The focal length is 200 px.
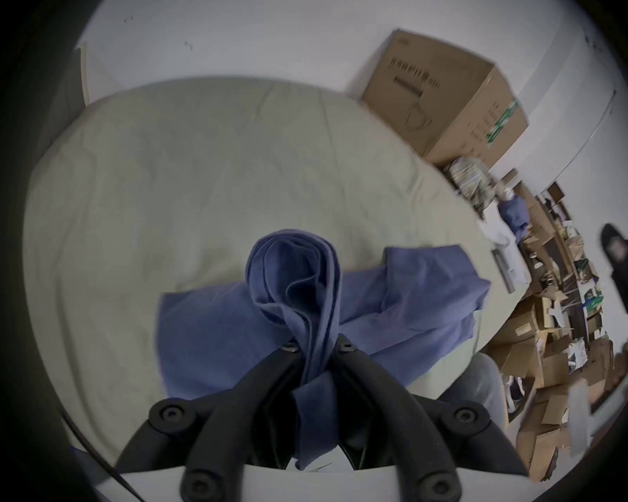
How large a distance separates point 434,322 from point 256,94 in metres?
0.759

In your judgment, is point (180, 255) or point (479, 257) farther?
point (479, 257)

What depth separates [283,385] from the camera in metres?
0.065

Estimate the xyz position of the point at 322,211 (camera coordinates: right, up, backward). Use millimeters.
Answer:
(13, 61, -304)

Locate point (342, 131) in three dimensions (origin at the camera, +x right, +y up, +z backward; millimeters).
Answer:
(80, 344, -499)

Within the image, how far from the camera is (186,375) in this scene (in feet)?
0.462

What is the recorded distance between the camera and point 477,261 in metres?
0.397

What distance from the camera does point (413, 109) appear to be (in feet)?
1.944

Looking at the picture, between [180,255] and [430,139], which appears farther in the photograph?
[430,139]

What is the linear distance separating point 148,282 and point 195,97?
580 millimetres

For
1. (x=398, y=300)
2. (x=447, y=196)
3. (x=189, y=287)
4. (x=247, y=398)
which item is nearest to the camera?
(x=247, y=398)

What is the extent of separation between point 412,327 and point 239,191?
30.4cm

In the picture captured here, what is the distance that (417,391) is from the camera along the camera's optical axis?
0.202 metres

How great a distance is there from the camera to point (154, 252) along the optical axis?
19.3 centimetres

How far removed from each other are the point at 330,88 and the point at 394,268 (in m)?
1.019

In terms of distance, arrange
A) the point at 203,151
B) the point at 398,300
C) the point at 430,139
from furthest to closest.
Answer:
the point at 430,139, the point at 203,151, the point at 398,300

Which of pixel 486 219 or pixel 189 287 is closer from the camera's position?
pixel 189 287

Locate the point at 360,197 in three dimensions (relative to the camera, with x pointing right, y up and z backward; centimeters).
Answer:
(8.5, 9.9, -35.2)

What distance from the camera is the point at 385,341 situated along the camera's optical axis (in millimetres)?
202

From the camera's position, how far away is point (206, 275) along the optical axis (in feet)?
0.665

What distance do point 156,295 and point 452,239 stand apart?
552 millimetres

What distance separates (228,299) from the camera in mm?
187

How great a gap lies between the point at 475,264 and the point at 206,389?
0.567 m
